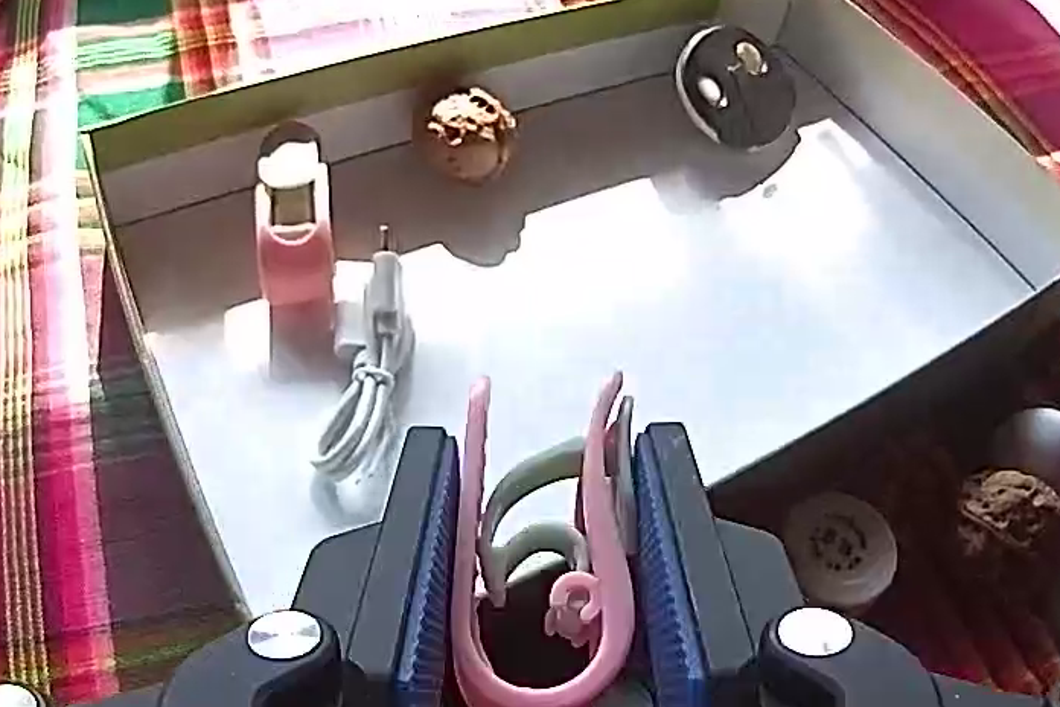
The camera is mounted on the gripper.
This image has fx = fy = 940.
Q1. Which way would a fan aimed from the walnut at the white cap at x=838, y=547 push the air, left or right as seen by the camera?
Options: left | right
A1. right

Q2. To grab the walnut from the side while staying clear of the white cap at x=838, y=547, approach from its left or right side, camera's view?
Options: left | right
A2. left

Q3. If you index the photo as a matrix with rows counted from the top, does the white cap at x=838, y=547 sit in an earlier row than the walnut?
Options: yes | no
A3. no

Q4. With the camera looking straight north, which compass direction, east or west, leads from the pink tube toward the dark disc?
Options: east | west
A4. east

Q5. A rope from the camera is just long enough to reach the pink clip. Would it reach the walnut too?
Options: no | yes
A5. no

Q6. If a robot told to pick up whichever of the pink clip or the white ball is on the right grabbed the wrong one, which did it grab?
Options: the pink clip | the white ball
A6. the pink clip

